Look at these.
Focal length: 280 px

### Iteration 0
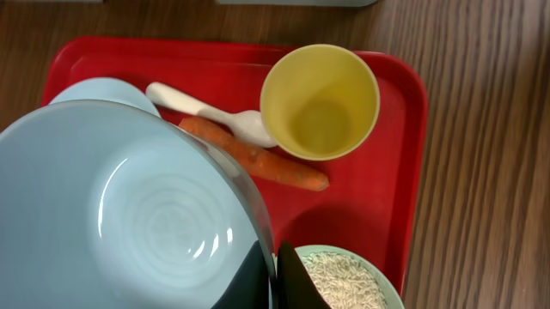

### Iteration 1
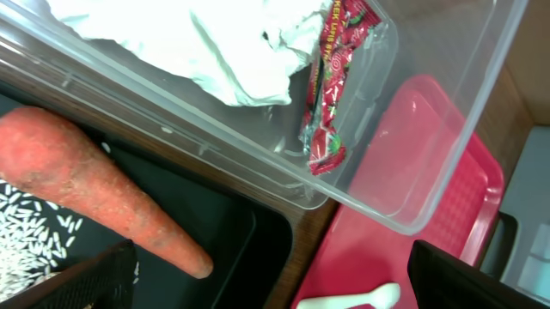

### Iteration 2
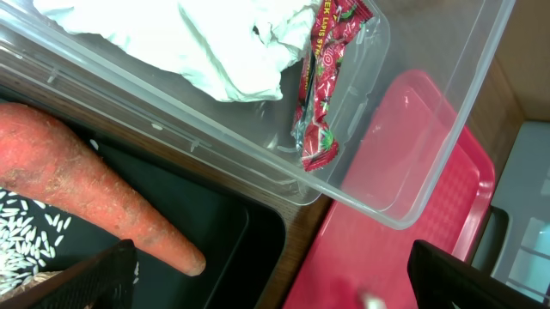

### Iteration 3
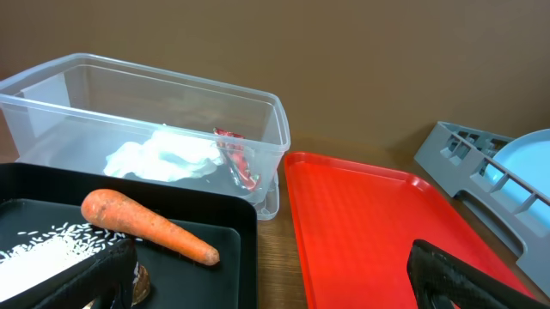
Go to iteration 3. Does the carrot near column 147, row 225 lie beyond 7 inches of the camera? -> Yes.
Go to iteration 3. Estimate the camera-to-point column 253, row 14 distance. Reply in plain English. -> Roughly 20.2 inches.
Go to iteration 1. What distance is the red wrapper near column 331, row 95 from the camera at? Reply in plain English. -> That's 8.4 inches.
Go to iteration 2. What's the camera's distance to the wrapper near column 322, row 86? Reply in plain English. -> Looks like 8.3 inches.
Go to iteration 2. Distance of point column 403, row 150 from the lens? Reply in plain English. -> I'd say 12.3 inches.
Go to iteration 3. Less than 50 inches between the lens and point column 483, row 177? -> Yes.
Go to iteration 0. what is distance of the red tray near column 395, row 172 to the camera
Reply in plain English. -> About 9.6 inches from the camera.
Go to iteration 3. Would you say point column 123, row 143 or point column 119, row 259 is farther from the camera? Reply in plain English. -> That's point column 123, row 143.
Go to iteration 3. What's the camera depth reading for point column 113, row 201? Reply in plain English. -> That's 10.7 inches.
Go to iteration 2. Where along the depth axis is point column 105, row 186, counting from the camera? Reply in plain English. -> Its depth is about 5.6 inches.
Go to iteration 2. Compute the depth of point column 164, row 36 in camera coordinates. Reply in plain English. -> Roughly 5.9 inches.
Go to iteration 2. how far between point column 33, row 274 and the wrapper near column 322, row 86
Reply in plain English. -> They're about 8.5 inches apart.
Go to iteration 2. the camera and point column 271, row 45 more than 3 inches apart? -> Yes.
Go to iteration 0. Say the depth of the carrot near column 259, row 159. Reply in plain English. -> Depth: 9.6 inches.
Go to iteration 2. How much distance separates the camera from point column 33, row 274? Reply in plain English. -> It's about 6.0 inches away.
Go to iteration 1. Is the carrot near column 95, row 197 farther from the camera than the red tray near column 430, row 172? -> No.
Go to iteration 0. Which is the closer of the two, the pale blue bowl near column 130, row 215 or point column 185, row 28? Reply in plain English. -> I'd say the pale blue bowl near column 130, row 215.
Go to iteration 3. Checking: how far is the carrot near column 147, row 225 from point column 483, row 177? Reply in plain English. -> About 21.7 inches, straight-line.
